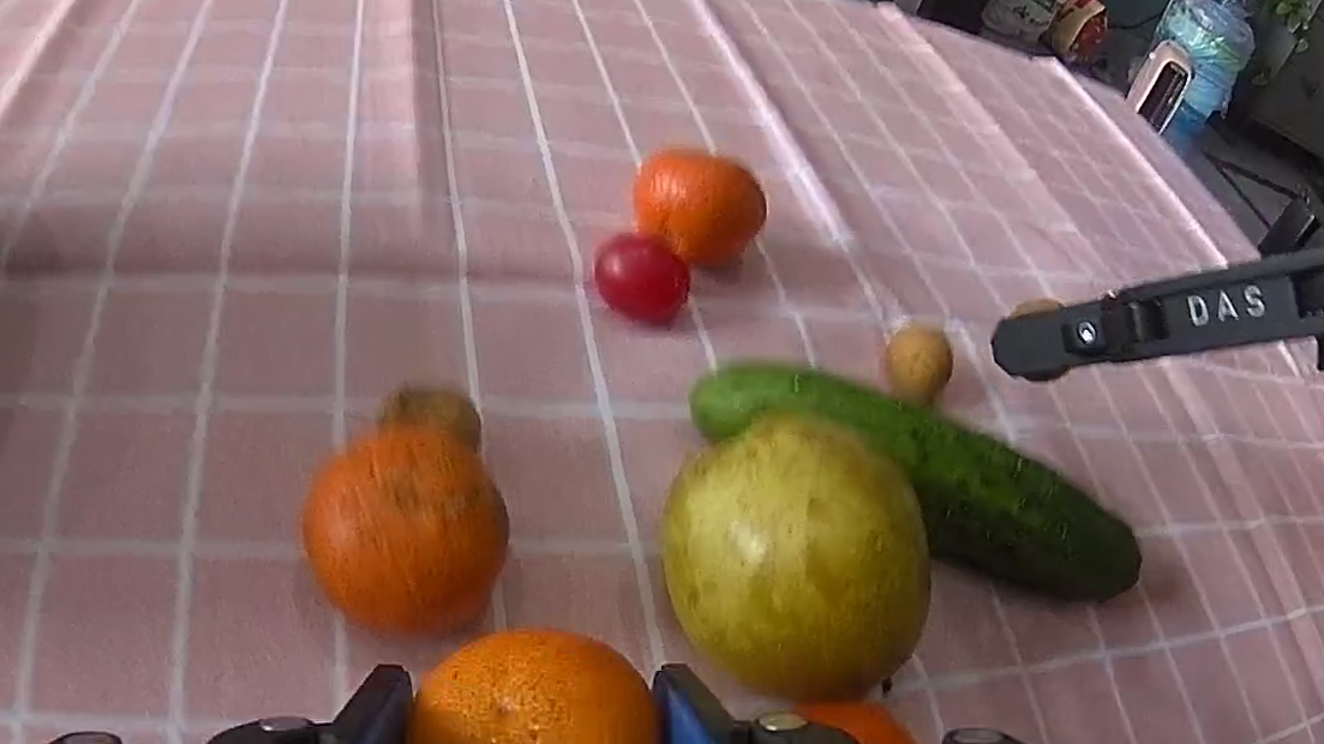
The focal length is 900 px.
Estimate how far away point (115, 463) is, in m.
0.222
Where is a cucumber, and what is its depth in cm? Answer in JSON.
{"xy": [1000, 514], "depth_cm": 23.3}
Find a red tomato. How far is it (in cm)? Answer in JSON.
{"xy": [640, 276], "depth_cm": 28.0}
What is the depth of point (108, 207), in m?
0.278
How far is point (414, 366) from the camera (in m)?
0.261
